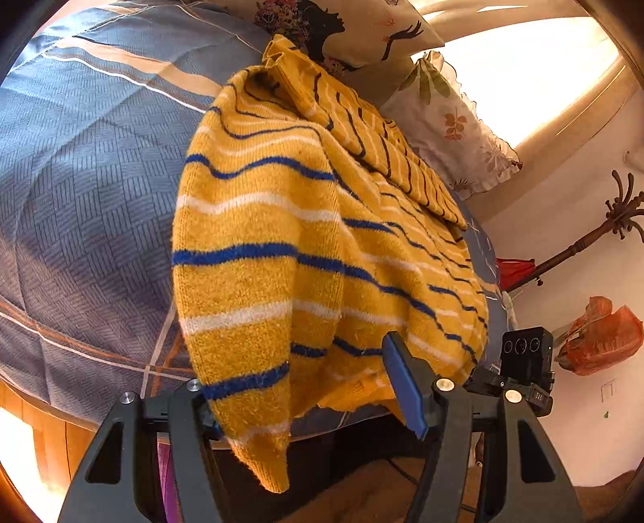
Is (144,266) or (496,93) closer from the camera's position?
(144,266)

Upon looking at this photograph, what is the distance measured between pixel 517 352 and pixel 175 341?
1.208 feet

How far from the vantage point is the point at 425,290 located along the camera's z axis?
5.34 inches

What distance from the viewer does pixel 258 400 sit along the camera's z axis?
70mm

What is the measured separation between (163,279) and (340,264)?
0.241 ft

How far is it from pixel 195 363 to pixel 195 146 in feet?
0.290

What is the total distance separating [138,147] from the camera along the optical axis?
0.260ft

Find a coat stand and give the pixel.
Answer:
[603, 229]

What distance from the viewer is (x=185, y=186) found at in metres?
0.081

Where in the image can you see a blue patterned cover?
[87,168]

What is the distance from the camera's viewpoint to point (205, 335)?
70mm

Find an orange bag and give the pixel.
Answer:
(599,338)

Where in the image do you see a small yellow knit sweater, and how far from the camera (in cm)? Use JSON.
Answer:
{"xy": [306, 250], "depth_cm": 9.8}

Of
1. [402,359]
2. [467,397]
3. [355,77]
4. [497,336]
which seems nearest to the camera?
[467,397]

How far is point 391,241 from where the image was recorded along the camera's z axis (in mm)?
139

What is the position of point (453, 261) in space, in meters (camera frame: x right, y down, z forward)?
(0.165, -0.011, 0.277)

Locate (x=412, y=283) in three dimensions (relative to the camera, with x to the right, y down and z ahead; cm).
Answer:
(5.3, 0.7, 13.4)

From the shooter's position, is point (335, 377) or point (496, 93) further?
point (496, 93)

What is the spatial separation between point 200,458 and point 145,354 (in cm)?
5.6

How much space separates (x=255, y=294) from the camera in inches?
3.11

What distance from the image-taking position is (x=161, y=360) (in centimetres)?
8.4
